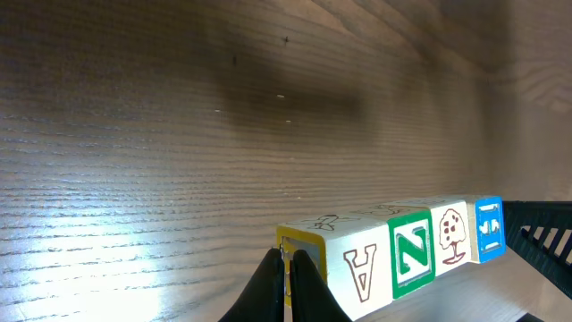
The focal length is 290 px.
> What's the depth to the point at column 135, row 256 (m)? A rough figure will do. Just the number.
0.16
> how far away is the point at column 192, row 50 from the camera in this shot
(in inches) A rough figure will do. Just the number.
6
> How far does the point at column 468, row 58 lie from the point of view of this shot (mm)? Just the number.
311
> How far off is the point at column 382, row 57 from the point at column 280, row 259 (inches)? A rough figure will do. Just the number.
8
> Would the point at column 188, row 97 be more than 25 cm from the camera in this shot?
No.
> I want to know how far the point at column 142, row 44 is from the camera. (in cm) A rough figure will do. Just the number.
14
